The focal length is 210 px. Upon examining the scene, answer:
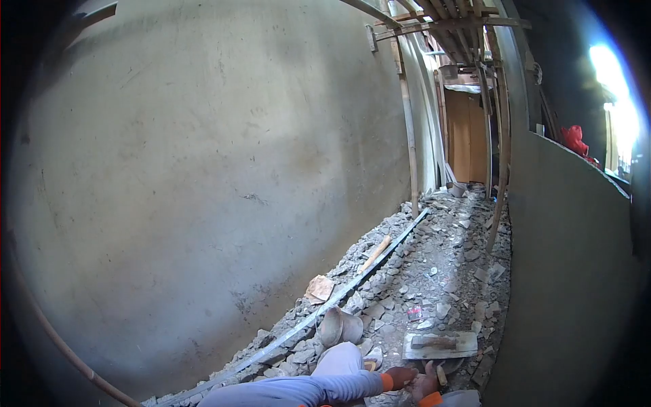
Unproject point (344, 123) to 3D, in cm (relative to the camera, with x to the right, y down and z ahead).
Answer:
(10.5, -56.2, 130.7)

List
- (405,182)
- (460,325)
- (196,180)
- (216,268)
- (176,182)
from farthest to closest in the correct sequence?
(405,182), (460,325), (216,268), (196,180), (176,182)

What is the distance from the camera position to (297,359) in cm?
92.1

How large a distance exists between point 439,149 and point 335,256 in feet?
8.322

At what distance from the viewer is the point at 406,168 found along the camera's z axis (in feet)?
6.658

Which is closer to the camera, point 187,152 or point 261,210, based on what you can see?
point 187,152

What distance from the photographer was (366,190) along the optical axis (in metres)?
1.635

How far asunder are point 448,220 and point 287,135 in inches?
67.59

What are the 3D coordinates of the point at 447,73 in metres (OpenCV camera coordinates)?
(1.505, -1.694, 1.894)

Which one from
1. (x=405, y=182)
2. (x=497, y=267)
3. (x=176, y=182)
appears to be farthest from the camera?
(x=405, y=182)

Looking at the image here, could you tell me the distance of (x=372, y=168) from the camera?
1.644 meters

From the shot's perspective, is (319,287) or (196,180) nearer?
(196,180)

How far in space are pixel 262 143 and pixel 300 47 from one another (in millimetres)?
645

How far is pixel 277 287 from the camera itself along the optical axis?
1113 millimetres

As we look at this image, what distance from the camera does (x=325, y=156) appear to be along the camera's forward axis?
1.245 m

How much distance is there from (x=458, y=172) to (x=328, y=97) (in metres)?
3.506

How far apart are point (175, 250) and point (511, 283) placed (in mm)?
2150

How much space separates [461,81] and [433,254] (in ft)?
10.904

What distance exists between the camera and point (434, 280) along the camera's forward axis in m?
1.293

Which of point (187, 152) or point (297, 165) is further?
point (297, 165)

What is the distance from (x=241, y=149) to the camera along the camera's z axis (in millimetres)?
851

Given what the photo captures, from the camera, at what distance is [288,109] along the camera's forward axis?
985mm

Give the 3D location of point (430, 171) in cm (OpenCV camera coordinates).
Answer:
(151.5, -55.3, 281.2)
